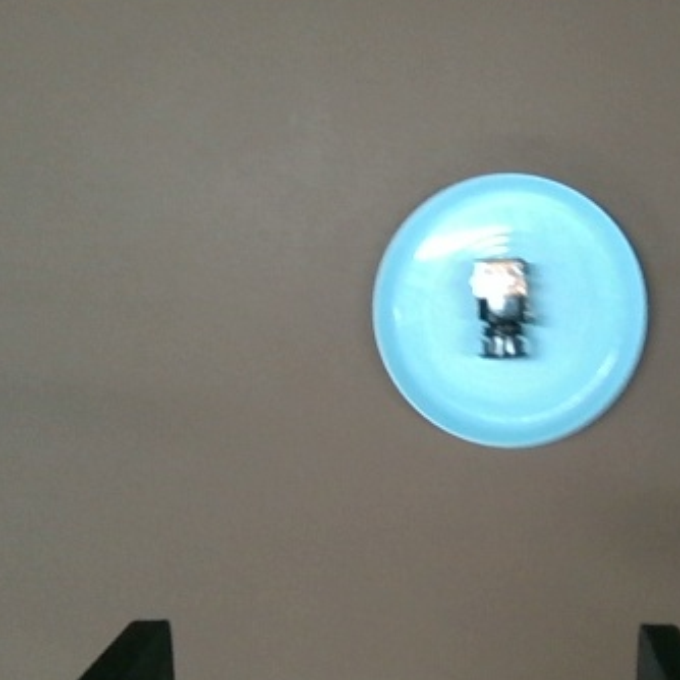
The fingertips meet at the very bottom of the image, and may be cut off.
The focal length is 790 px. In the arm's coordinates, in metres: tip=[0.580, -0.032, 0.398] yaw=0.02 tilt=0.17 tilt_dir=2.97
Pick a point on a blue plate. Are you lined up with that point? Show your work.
Blue plate: at (585, 328)
Spot straight below the gripper: (533, 427)
Gap right in the picture ~ 0.035 m
Gap up in the picture ~ 0.067 m
Picture right, in the arm's axes = (cos(yaw), sin(yaw)) = (cos(0.02), sin(0.02)) = (1.000, 0.020)
Picture up, in the arm's axes = (-sin(yaw), cos(yaw)) = (-0.020, 1.000)
Move = gap right * picture right + gap up * picture up = 0.035 * (1.000, 0.020) + 0.067 * (-0.020, 1.000) = (0.034, 0.068) m
Goal = tip + move = (0.580, -0.032) + (0.034, 0.068) = (0.614, 0.036) m
Length of the move = sqrt(0.034**2 + 0.068**2) = 0.076 m
Lined up (within 0.02 m)? 0.076 >= 0.02, so no
